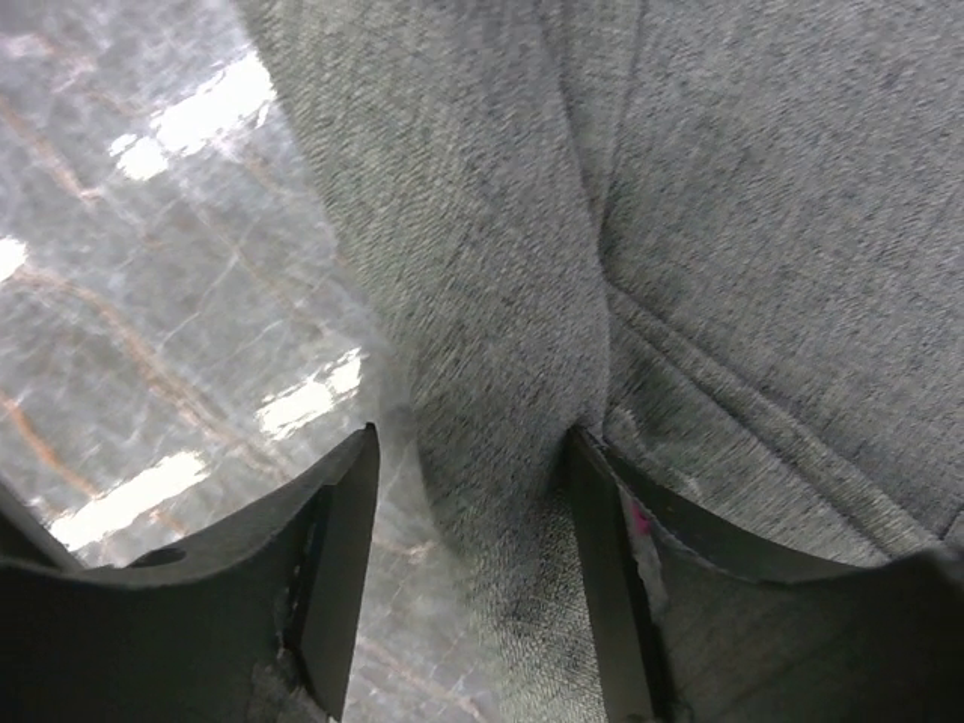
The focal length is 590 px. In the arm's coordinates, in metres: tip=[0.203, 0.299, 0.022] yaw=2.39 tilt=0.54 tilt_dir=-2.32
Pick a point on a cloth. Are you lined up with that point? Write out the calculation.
Cloth: at (665, 225)
Where the gripper would land: (471, 445)
Error right in the picture: about 0.046 m
Error up in the picture: about 0.053 m
Picture right, in the arm's axes = (cos(yaw), sin(yaw)) = (cos(2.39), sin(2.39)) = (-0.731, 0.683)
Picture up, in the arm's axes = (-sin(yaw), cos(yaw)) = (-0.683, -0.731)
Move = error right * picture right + error up * picture up = 0.046 * (-0.731, 0.683) + 0.053 * (-0.683, -0.731) = (-0.070, -0.007) m
New position = tip + move = (0.203, 0.299) + (-0.070, -0.007) = (0.133, 0.292) m
Length of the move = sqrt((-0.070)^2 + (-0.007)^2) = 0.070 m
Lined up (within 0.02 m)? 0.070 >= 0.02, so no
